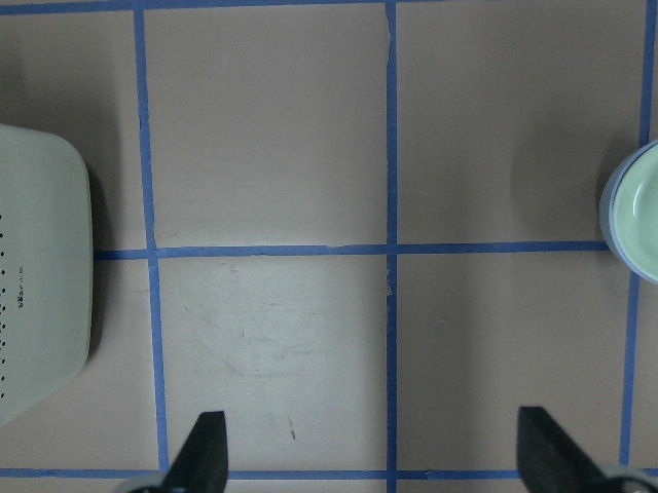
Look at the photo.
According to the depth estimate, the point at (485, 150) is 46 centimeters from the camera.
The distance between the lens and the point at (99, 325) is 50 centimeters.
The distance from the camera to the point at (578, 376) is 50 centimeters.
